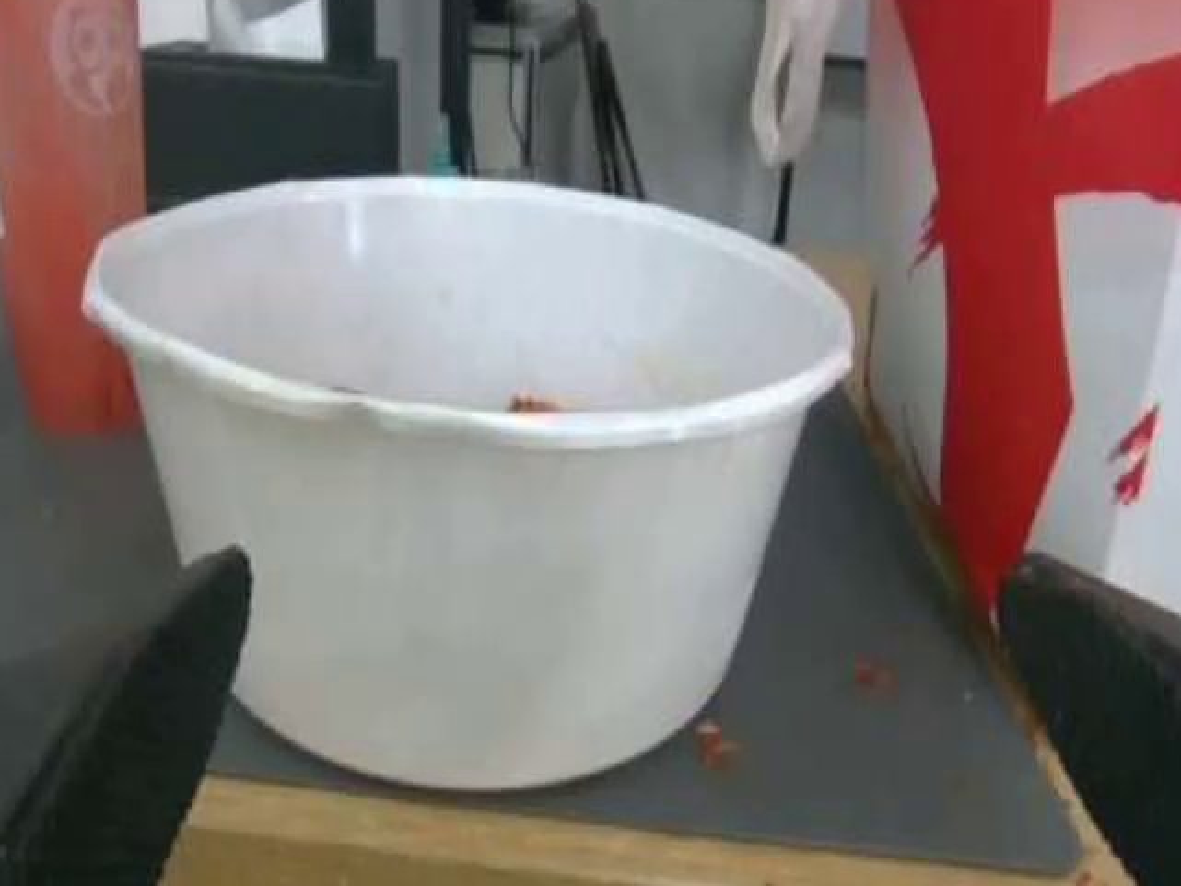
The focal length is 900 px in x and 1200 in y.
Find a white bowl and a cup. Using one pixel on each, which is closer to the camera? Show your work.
White bowl: at (500, 603), depth ≈ 21.2 cm
Cup: at (39, 10), depth ≈ 34.3 cm
Compare the depths: 21.2 < 34.3
Closer to the camera: white bowl
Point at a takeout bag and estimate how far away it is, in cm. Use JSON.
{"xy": [1150, 124], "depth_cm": 24.3}
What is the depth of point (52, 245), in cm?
37.8
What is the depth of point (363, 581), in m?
0.214
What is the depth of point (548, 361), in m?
0.403
